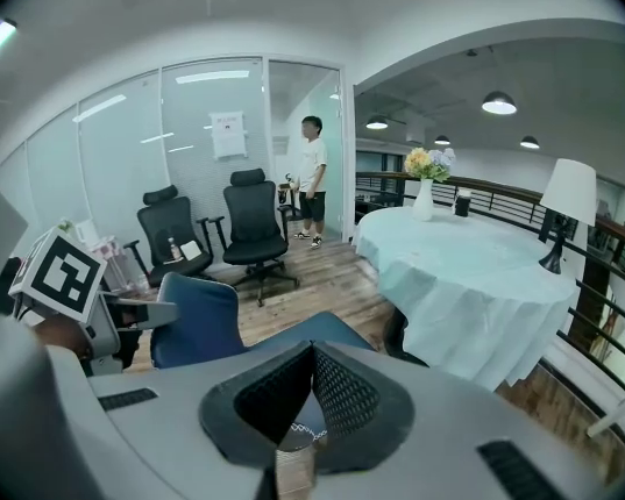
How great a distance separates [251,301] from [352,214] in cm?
176.0

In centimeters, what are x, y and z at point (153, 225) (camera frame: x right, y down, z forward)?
(-146.2, -23.3, 128.5)

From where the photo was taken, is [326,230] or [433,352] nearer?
[433,352]

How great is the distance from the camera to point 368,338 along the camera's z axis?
103.2 centimetres

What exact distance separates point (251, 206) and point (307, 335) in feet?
4.508

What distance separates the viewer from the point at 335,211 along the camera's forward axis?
2.585 meters

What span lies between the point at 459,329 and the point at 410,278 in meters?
0.194

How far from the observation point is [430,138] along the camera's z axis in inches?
173.79

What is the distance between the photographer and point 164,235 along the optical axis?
133.2 cm

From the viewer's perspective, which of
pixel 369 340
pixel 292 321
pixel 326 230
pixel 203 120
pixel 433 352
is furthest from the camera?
pixel 326 230

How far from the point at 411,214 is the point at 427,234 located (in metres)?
0.325

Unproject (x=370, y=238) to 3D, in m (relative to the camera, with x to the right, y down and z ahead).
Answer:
(0.207, -0.039, 0.605)

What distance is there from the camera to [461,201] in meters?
0.849

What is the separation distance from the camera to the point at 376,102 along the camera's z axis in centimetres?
385.6

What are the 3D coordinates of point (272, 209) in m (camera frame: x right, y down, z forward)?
(-0.393, -0.398, 1.698)

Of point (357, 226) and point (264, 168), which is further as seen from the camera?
point (264, 168)

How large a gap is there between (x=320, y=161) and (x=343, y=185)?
458mm

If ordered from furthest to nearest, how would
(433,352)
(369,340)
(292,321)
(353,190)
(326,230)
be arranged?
(326,230), (353,190), (292,321), (369,340), (433,352)

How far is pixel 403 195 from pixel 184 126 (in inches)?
93.91

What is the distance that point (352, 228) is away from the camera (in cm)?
252.2

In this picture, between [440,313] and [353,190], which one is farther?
[353,190]

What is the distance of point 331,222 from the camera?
9.144ft

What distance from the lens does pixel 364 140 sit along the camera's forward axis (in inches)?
181.98
